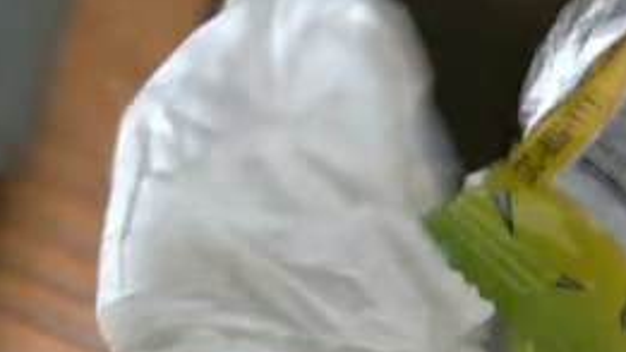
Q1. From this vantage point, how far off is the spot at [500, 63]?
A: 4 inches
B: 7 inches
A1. B

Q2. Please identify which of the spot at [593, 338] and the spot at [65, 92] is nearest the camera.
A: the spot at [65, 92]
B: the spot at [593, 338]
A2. B

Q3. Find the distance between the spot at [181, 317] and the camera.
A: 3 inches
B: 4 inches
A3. B

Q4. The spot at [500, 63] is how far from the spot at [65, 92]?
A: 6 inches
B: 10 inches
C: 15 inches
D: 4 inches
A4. D

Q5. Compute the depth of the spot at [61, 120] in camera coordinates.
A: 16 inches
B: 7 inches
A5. B

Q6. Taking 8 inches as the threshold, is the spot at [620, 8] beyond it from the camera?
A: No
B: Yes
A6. A

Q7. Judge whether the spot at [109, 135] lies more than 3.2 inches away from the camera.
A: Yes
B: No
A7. A

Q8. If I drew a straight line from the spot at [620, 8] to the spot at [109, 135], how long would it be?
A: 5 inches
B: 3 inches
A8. A

